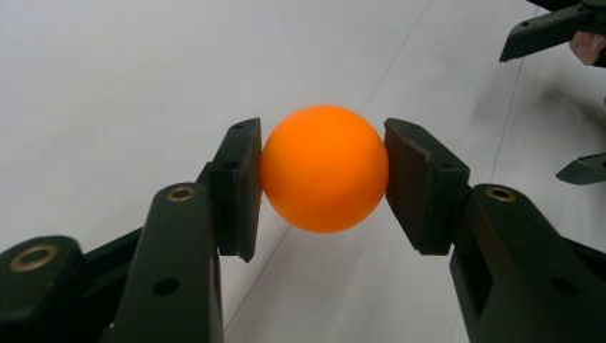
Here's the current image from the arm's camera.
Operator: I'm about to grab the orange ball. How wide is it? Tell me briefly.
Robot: The real-world width of the orange ball is close to 38mm.
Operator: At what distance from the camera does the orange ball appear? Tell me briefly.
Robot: The distance between the lens and the orange ball is 81mm.
